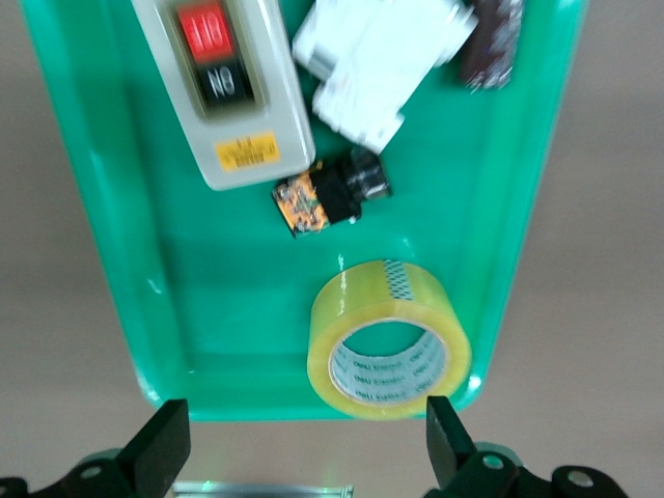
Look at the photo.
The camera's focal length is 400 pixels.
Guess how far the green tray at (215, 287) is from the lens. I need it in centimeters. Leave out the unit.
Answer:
29
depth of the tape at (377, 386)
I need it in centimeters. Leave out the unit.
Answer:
31
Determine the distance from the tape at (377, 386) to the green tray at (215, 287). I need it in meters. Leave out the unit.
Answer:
0.14
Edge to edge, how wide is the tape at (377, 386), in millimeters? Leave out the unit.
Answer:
107
